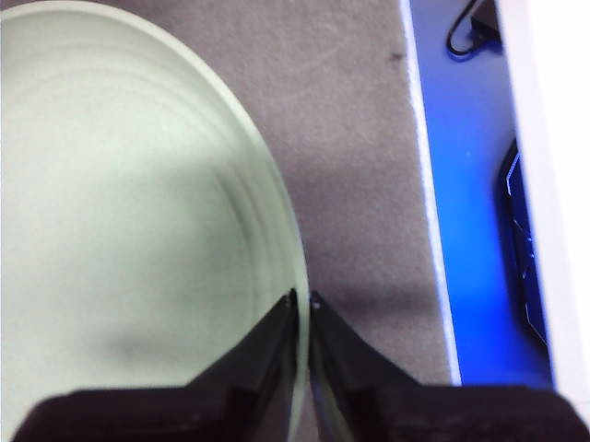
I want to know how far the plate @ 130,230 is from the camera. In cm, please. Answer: 17.1 cm or so.
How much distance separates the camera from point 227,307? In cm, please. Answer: Roughly 16.7 cm.
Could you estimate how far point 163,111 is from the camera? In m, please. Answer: Depth: 0.157 m.
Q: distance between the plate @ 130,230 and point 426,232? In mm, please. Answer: 164 mm
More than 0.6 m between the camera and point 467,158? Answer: Yes.
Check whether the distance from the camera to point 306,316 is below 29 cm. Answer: Yes.
